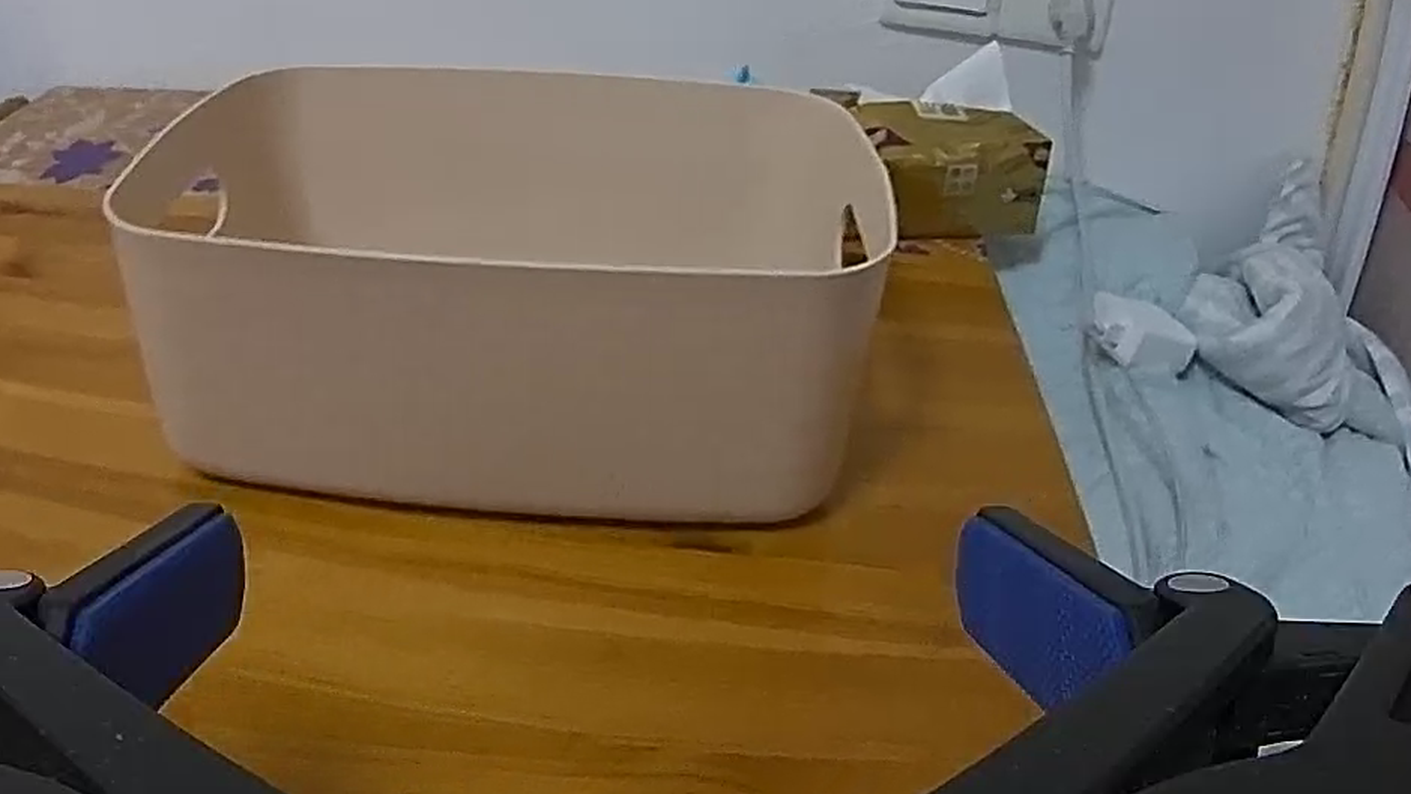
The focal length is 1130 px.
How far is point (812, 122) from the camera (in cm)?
52.4
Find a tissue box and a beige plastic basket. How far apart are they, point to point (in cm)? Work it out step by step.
Tissue box: pixel (963, 172), depth ≈ 64.8 cm
Beige plastic basket: pixel (454, 287), depth ≈ 36.0 cm
Gap in the image plane ≈ 26.7 cm
Depth gap = 64.8 - 36.0 = 28.8 cm
Distance = √(gap in the image plane² + depth gap²) = √(26.7² + 28.8²) = 39.3 cm
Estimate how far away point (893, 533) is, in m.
0.42
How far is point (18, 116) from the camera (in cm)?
80.7
